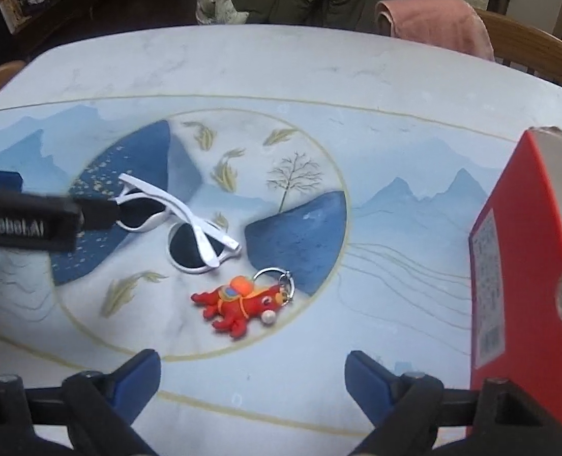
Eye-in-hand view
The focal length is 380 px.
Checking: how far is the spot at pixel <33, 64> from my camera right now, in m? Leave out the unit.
0.506
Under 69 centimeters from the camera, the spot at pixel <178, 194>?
yep
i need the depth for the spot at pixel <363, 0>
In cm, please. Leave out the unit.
88.2
